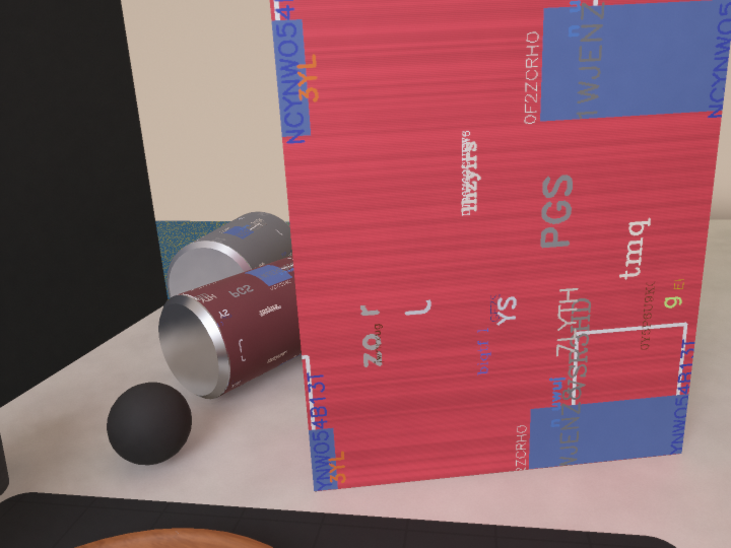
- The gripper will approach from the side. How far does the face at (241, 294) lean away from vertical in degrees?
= 60
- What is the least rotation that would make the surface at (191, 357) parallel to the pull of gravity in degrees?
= 0
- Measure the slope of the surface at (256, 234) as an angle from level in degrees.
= 34
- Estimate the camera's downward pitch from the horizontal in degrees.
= 18
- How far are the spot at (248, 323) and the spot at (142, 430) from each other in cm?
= 9.0
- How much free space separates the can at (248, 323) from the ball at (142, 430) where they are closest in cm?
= 3.0
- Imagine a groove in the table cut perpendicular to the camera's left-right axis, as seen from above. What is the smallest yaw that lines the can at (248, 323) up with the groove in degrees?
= 40
